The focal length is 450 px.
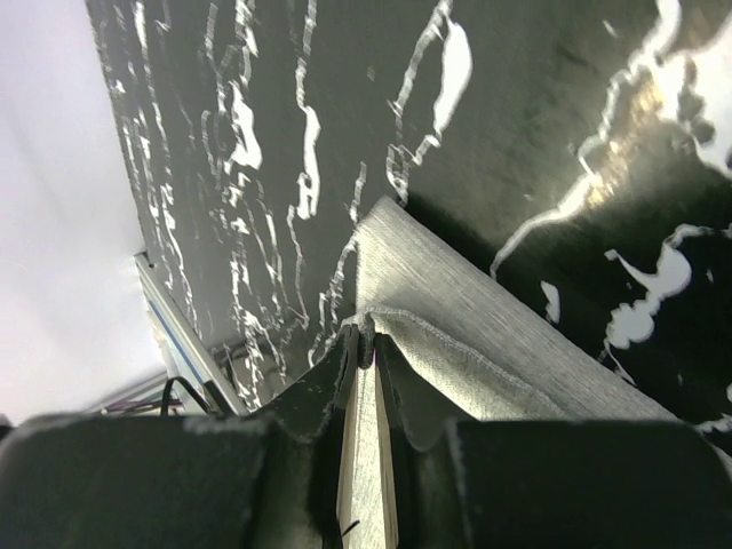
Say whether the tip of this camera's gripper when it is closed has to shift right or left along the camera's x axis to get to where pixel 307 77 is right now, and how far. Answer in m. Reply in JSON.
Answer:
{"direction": "left", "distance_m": 0.021}

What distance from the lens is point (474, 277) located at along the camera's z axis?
13.2 centimetres

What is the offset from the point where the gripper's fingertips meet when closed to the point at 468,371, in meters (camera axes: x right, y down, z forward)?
(0.030, 0.007, -0.020)

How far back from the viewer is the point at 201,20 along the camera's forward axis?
205 mm

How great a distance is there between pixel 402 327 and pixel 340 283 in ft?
0.196

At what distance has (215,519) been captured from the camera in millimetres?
34

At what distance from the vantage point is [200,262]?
0.358 metres

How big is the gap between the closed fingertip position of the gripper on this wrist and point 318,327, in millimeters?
88

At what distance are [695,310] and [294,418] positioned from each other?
0.273 ft

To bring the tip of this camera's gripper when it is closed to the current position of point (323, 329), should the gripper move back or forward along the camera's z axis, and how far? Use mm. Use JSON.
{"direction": "forward", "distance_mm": 81}

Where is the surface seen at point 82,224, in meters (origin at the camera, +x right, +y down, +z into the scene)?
(-0.328, -0.062, 0.506)

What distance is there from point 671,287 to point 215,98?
21.5cm

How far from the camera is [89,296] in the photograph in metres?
0.582

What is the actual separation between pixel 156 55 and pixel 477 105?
23.6 cm

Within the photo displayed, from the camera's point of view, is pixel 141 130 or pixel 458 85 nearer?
pixel 458 85

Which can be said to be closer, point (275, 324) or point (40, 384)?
point (275, 324)

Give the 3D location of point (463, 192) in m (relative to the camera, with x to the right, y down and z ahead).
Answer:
(0.026, -0.024, 0.127)

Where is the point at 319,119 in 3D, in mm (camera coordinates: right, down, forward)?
(-19, -59, 166)

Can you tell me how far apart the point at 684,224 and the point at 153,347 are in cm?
76.8

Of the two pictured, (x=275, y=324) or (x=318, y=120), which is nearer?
(x=318, y=120)

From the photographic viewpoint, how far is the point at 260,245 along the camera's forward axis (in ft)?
0.826

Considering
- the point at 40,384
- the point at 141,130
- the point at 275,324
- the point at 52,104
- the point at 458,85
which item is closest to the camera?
the point at 458,85

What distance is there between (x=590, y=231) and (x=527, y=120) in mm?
30

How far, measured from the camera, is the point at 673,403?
0.102 metres

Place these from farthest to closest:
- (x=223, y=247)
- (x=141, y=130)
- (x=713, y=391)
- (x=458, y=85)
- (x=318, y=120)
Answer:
(x=141, y=130) > (x=223, y=247) > (x=318, y=120) > (x=458, y=85) > (x=713, y=391)

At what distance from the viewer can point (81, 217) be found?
0.500 m

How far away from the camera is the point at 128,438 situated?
0.108 feet
